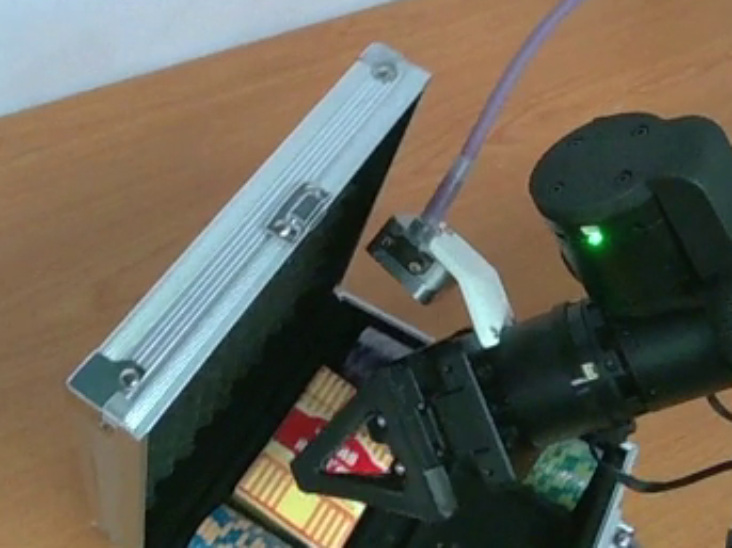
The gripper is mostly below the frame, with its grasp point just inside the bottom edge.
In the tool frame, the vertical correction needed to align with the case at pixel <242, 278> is 7 cm down.
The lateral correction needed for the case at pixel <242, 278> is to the left.
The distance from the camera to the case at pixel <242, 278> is 29 cm.
